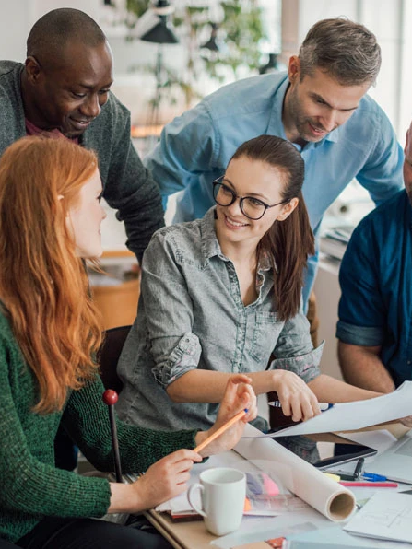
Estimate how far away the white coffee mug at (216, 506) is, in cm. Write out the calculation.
Opposite edges: (217, 467), (217, 536)
Actual span parallel to the image plane ≈ 10.1 cm
Span in the image = 536 − 467 = 69 px
Focal length ≈ 780 px
Depth = focal length × actual span / span in the image = 780 × 10.1 / 69 = 114.2 cm
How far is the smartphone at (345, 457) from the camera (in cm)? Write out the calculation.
Opposite edges: (314, 466), (372, 448)
Actual span parallel to the image plane ≈ 11.2 cm
Span in the image = √((372 − 314)² + (466 − 448)²) = 61 px
Depth = focal length × actual span / span in the image = 780 × 11.2 / 61 = 143.2 cm
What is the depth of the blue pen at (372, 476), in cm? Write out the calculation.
Opposite edges: (361, 476), (387, 479)
Actual span parallel to the image plane ≈ 4.5 cm
Span in the image = √((387 − 361)² + (479 − 476)²) = 26 px
Depth = focal length × actual span / span in the image = 780 × 4.5 / 26 = 135.0 cm
